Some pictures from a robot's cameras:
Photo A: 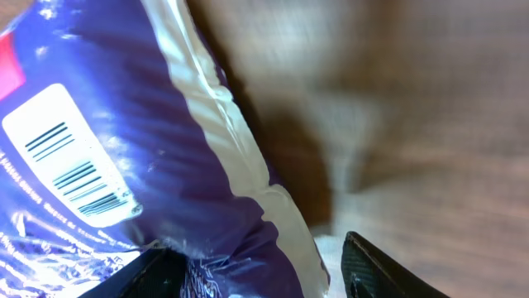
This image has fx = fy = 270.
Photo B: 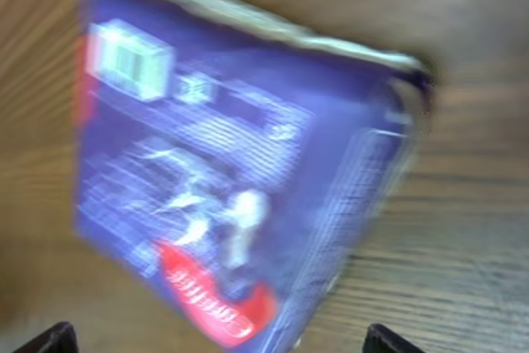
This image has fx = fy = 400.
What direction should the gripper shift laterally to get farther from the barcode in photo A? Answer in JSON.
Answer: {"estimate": "right"}
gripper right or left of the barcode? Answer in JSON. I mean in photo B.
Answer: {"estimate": "right"}
